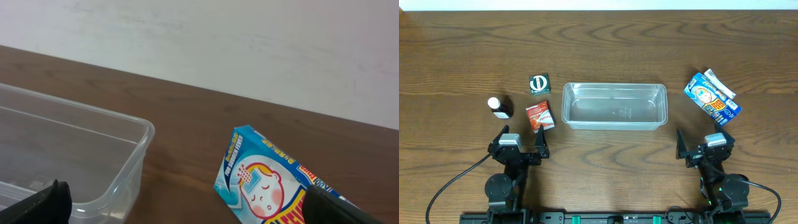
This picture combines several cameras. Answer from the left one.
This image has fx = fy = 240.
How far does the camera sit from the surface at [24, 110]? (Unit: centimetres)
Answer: 28.7 centimetres
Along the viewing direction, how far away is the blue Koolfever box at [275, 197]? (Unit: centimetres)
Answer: 24.2 centimetres
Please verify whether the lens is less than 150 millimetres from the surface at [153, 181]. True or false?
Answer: false
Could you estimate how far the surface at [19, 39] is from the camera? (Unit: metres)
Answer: 0.639 metres
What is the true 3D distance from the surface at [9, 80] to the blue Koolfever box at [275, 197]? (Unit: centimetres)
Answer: 56.9 centimetres
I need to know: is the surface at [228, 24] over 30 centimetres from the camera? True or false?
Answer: true
